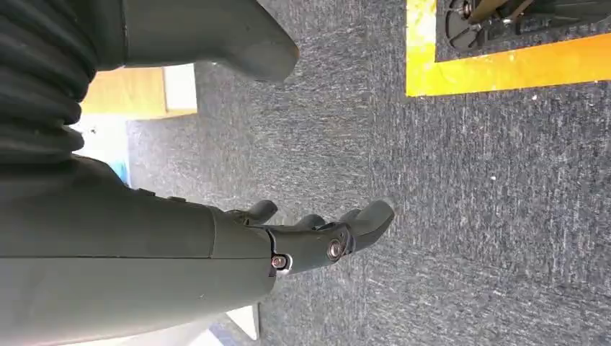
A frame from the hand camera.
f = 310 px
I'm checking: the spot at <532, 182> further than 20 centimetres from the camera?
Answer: Yes
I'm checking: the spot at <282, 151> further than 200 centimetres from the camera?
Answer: No
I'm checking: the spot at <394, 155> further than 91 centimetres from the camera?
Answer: No
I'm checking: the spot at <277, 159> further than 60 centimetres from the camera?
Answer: Yes
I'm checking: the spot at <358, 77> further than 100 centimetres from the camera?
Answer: No
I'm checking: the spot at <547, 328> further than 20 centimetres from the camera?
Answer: Yes
